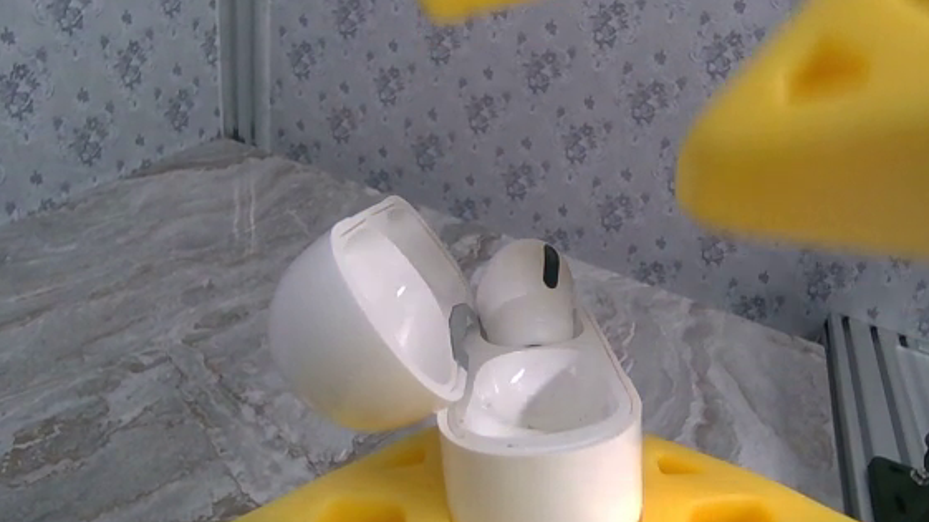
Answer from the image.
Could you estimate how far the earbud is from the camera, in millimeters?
About 92 millimeters.
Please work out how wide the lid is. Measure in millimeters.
About 20 millimeters.
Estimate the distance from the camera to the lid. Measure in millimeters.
About 58 millimeters.
